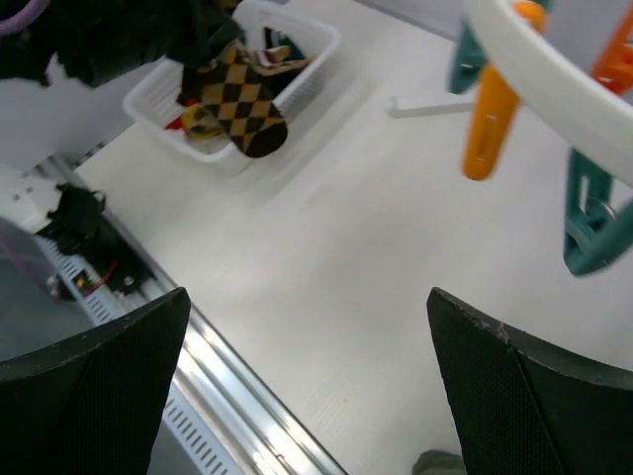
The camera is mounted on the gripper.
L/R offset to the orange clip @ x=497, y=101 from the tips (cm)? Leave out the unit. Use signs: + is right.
+7.2
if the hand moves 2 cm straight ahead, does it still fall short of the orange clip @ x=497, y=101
yes
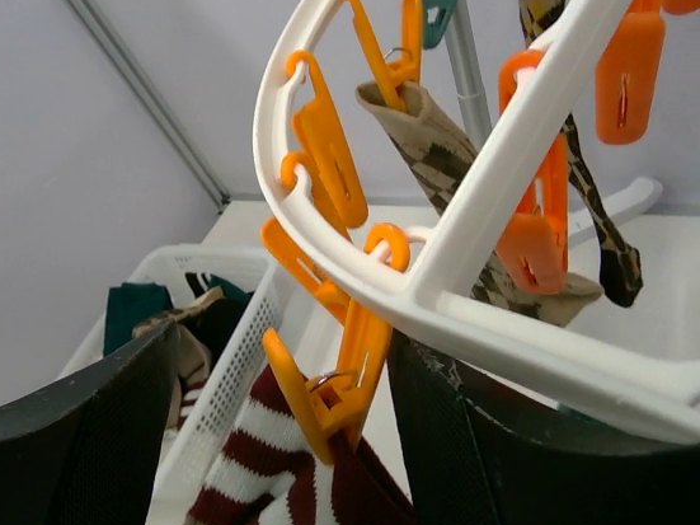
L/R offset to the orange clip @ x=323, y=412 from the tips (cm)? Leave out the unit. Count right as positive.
+1.2
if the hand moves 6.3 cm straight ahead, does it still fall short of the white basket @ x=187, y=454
yes
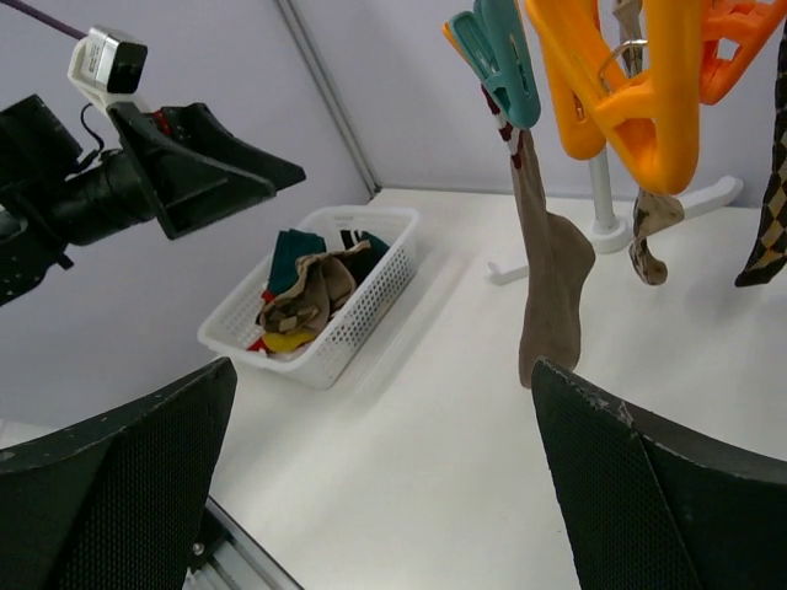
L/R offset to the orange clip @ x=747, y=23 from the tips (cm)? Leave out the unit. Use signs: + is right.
+20.4
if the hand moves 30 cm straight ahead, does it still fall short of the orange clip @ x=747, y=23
no
